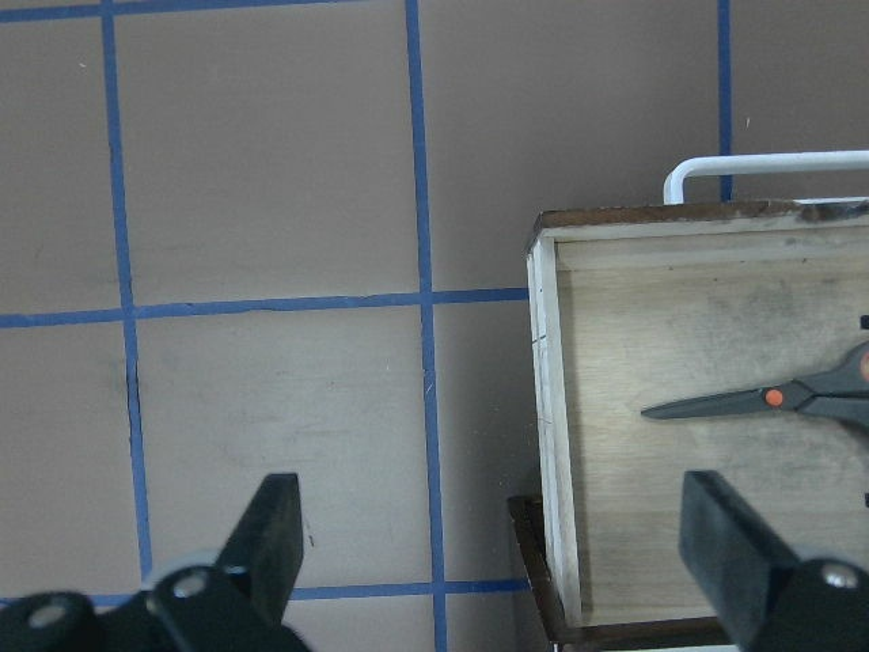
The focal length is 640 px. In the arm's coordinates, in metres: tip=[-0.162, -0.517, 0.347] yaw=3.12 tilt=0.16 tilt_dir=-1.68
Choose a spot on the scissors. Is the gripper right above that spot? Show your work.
Scissors: pixel (837, 393)
Where the gripper would land: (464, 351)
Error right in the image ≈ 0.226 m
Error up in the image ≈ -0.018 m
Image right, in the arm's axes = (cos(yaw), sin(yaw)) = (cos(3.12), sin(3.12)) = (-1.000, 0.022)
Image up, in the arm's axes = (-sin(yaw), cos(yaw)) = (-0.022, -1.000)
Move = error right × image right + error up × image up = 0.226 × (-1.000, 0.022) + (-0.018) × (-0.022, -1.000) = (-0.226, 0.023) m
New position = tip + move = (-0.162, -0.517) + (-0.226, 0.023) = (-0.388, -0.494) m
Length of the move = √((-0.226)² + 0.023²) = 0.227 m
Lined up (within 0.02 m)? 0.227 ≥ 0.02, so no
